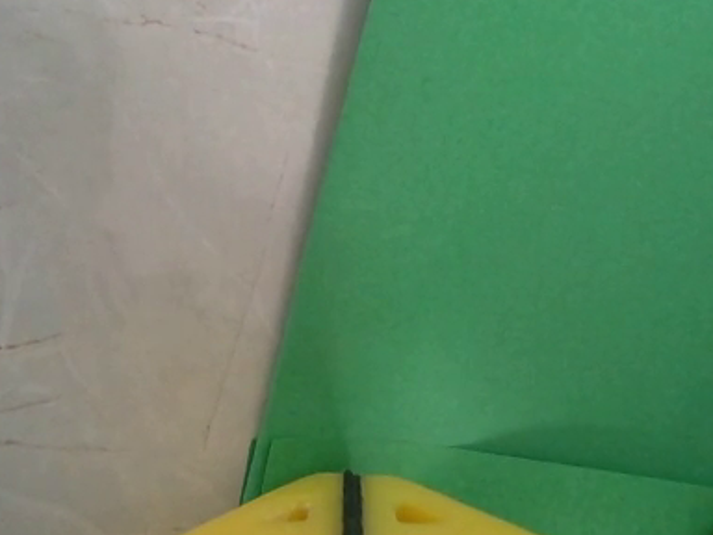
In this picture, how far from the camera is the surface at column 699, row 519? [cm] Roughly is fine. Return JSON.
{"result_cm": 12}

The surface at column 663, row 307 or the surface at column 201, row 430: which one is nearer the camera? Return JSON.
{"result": "surface at column 201, row 430"}

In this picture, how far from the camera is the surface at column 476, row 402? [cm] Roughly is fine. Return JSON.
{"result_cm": 10}

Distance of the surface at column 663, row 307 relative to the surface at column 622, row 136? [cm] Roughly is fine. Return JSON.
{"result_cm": 3}

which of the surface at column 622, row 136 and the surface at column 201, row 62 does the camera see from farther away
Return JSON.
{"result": "surface at column 622, row 136"}

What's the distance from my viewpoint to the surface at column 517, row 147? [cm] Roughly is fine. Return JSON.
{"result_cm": 10}

